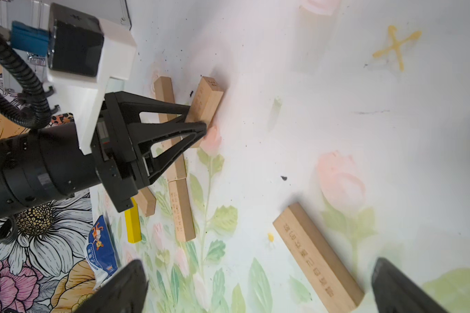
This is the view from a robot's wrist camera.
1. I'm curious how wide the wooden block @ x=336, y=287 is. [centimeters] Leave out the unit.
2.8
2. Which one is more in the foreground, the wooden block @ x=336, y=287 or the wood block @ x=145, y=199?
wooden block
